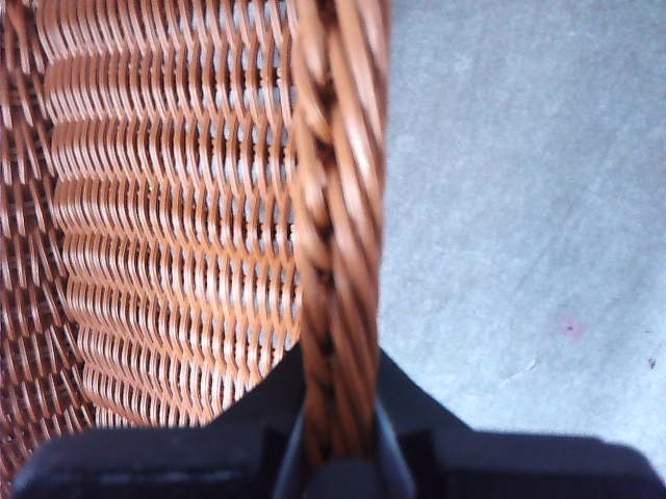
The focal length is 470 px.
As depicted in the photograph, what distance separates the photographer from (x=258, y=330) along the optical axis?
0.173 metres

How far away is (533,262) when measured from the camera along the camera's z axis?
0.756 feet

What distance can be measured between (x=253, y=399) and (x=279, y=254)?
81mm

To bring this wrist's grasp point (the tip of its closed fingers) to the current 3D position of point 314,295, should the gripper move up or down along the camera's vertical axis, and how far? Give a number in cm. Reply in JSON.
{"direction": "up", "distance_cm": 1.7}

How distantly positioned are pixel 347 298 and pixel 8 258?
205 millimetres

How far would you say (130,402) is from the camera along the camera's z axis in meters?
0.214

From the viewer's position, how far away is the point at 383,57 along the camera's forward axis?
0.074 meters

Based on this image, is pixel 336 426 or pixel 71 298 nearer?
pixel 336 426

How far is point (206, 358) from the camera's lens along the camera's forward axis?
187 millimetres

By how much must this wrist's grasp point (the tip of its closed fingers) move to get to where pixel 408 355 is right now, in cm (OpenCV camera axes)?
(3.8, 3.5, 13.1)

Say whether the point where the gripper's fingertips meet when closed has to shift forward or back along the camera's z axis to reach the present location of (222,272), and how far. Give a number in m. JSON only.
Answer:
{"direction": "forward", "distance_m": 0.044}

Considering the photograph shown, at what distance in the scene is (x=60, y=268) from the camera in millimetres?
226

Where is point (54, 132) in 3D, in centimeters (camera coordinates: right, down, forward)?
(-12.9, -5.2, 21.3)

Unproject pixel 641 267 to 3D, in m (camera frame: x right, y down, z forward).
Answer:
(0.137, 0.009, 0.215)

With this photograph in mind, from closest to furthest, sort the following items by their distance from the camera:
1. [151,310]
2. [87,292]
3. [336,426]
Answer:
[336,426] → [151,310] → [87,292]

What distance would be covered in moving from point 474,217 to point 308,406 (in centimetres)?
17.5

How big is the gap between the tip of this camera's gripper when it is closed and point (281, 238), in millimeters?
47

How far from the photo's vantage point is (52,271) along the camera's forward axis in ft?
0.741

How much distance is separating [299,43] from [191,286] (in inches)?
5.14

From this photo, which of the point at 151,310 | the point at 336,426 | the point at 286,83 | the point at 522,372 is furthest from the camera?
the point at 522,372

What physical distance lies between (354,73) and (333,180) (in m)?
0.017

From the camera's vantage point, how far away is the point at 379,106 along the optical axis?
7.5 cm

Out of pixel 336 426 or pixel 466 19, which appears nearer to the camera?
pixel 336 426

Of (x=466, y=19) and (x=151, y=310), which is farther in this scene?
(x=466, y=19)

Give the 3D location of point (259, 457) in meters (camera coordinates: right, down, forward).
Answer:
(-0.009, 0.024, 0.053)

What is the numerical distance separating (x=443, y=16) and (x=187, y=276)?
6.75 inches

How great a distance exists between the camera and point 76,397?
9.25 inches
